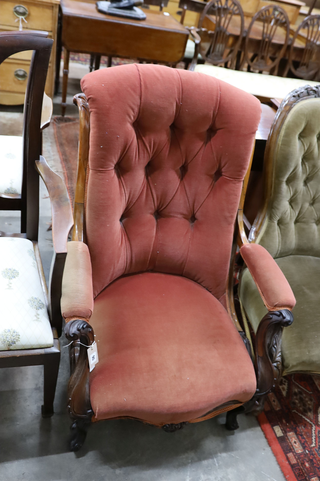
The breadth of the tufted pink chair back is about 0.47 meters.
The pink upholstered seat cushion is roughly 0.51 meters across.
